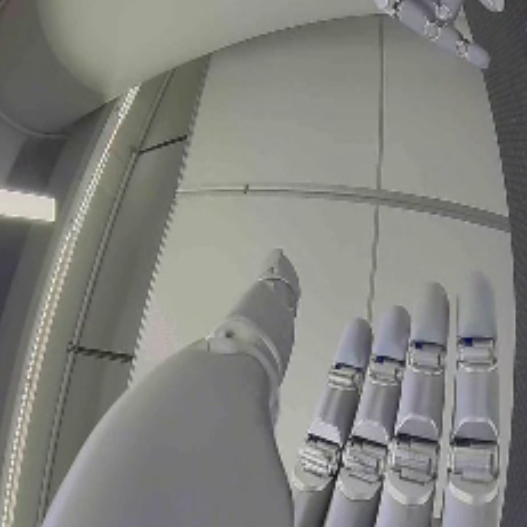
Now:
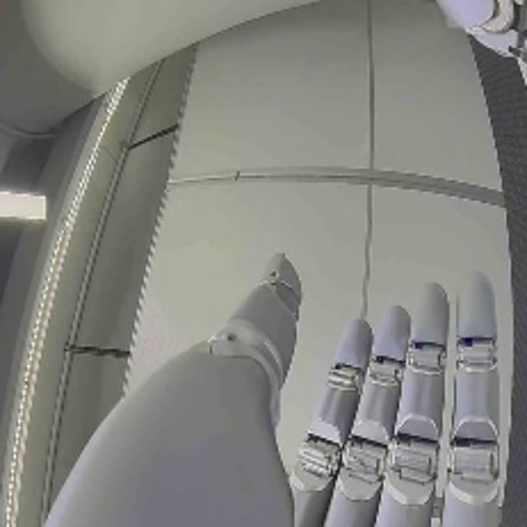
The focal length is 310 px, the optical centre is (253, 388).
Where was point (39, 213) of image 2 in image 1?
[47, 214]
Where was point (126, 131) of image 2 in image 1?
[136, 136]
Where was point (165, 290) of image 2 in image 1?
[171, 299]
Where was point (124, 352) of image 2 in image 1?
[128, 357]
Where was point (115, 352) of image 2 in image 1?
[119, 356]
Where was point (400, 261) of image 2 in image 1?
[405, 282]
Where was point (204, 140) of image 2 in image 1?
[214, 151]
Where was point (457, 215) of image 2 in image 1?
[462, 238]
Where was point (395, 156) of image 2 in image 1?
[404, 178]
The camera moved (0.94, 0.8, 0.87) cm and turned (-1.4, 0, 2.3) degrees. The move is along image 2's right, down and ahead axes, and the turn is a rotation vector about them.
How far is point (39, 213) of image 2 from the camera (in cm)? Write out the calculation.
Same point in image 1: (47, 214)
Lens distortion: too large to triangulate
Depth ≈ 122.6 cm
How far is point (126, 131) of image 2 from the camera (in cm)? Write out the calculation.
Same point in image 1: (136, 136)
Lens distortion: too large to triangulate
Depth ≈ 173.1 cm
